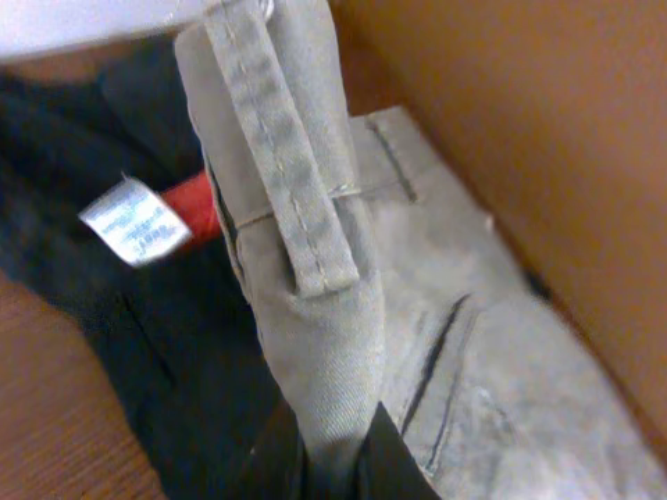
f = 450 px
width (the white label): 40 mm
